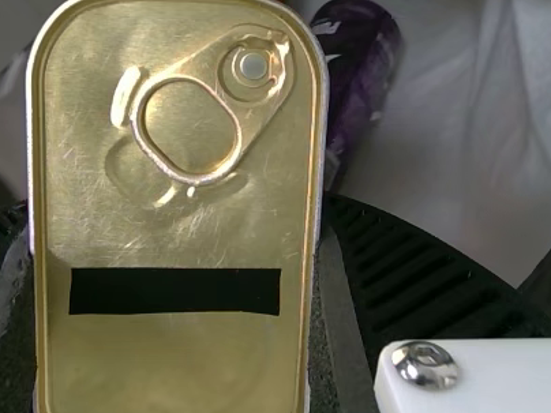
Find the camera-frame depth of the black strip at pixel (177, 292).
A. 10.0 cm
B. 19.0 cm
A.
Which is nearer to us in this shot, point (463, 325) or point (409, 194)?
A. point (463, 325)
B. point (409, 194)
A.
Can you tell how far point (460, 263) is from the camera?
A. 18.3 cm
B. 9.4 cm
B.
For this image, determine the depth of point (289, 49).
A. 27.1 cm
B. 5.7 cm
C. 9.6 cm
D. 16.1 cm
C.
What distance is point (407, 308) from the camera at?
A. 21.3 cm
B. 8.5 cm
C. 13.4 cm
B.
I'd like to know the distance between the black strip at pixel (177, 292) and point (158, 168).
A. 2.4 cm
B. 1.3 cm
A.
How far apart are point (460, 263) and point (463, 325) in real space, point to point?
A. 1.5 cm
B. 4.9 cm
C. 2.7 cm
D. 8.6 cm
A.
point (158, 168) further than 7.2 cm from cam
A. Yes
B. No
A.
